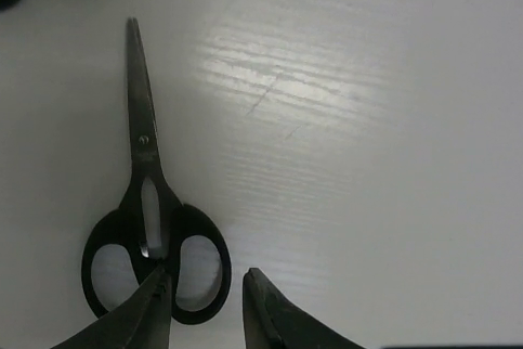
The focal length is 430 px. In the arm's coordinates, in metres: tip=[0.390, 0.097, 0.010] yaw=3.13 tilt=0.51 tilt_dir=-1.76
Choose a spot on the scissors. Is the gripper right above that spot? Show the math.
Scissors: pixel (183, 220)
Spot straight below the gripper: (200, 248)
Gap right in the image ≈ -0.006 m
Gap up in the image ≈ 0.013 m
Image right, in the arm's axes = (cos(yaw), sin(yaw)) = (cos(3.13), sin(3.13)) = (-1.000, 0.012)
Image up, in the arm's axes = (-sin(yaw), cos(yaw)) = (-0.012, -1.000)
Move = gap right × image right + gap up × image up = -0.006 × (-1.000, 0.012) + 0.013 × (-0.012, -1.000) = (0.006, -0.013) m
Target = tip + move = (0.390, 0.097) + (0.006, -0.013) = (0.396, 0.084) m
Distance to move = √(0.006² + (-0.013)²) = 0.014 m
Lined up (within 0.02 m)? 0.014 < 0.02, so yes
